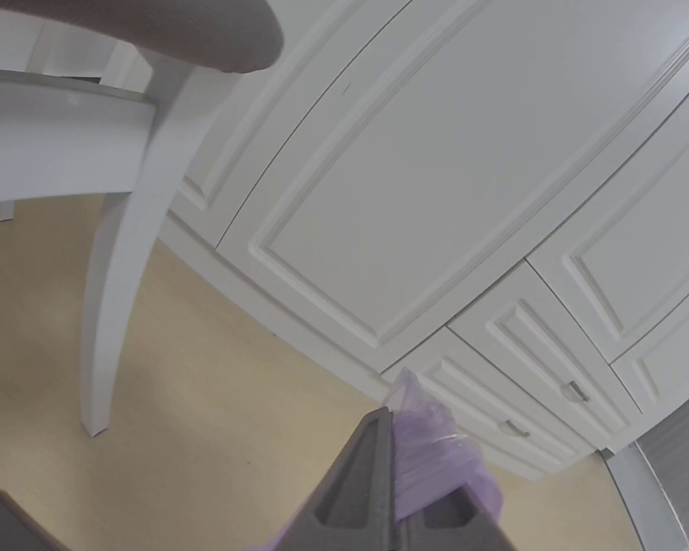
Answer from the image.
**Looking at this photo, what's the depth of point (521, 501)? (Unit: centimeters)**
65.0 centimeters.

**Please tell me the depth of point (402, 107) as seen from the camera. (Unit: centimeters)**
35.8 centimeters.

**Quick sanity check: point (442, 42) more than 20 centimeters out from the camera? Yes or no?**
Yes.

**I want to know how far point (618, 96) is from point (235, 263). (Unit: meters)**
0.700 meters.

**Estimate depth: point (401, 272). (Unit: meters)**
0.472 meters.

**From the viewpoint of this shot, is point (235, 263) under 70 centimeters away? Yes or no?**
Yes.

